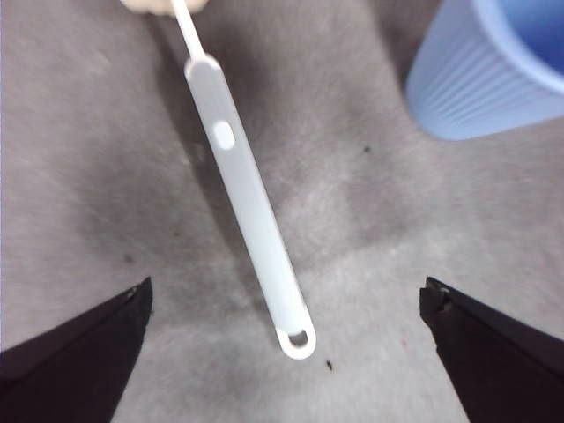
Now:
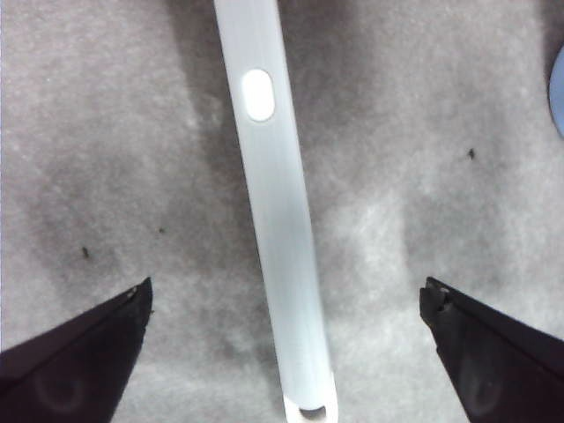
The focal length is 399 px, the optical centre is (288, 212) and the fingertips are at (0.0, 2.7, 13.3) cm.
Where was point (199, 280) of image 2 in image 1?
[206, 263]
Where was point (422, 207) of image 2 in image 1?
[344, 188]
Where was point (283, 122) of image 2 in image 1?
[242, 149]
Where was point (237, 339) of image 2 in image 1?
[239, 299]
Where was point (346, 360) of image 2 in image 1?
[316, 300]
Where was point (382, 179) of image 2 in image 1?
[314, 175]
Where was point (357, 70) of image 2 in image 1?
[284, 112]
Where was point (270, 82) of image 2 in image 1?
[230, 127]
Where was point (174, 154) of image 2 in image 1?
[177, 183]
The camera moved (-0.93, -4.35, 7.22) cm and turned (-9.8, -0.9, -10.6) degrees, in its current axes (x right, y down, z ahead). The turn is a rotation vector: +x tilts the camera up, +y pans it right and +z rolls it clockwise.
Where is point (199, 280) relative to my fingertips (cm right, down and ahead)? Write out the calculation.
Match in image 1: (206, 263)
Lens distortion: small
Without the rotation = (206, 263) rotated by (9.8, 0.9, 10.6) degrees = (211, 180)
Disparity in y = 180 - 280 = -100 px
Pixels from centre = 180 - 212 = -32 px
Depth = (focal length * move down - pixels from centre * move ahead) / disparity = (399 * (-4.35) - (-32) * 7.22) / (-100) = (-1735.65 - (-231.04)) / (-100) = -1504.61 / (-100) = 15.0 cm
Right of the camera = (x - centre x) * depth / focal length = (199 - 288) * 15.0 / 399 = -3.3 cm
Down from the camera = (y - centre y) * depth / focal length = (280 - 212) * 15.0 / 399 = 2.6 cm
Offset = (right, down, depth) - fingertips = (-3.3, 2.6, 15.0) - (0.0, 2.7, 13.3) = (-3.3, -0.1, 1.7) cm
If I closed now, would that point be between the fingertips? no
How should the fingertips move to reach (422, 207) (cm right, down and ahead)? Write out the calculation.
Match in image 1: (344, 188)
Lens distortion: small
Without the rotation = (344, 188) rotated by (9.8, 0.9, 10.6) degrees = (362, 130)
Disparity in y = 130 - 207 = -77 px
Pixels from centre = 130 - 212 = -82 px
Depth = (focal length * move down - pixels from centre * move ahead) / disparity = (399 * (-4.35) - (-82) * 7.22) / (-77) = (-1735.65 - (-592.04)) / (-77) = -1143.61 / (-77) = 14.9 cm
Right of the camera = (x - centre x) * depth / focal length = (422 - 288) * 14.9 / 399 = 5.0 cm
Down from the camera = (y - centre y) * depth / focal length = (207 - 212) * 14.9 / 399 = -0.2 cm
Offset = (right, down, depth) - fingertips = (5.0, -0.2, 14.9) - (0.0, 2.7, 13.3) = (5.0, -2.9, 1.6) cm
If I closed now, would that point be between the fingertips? no
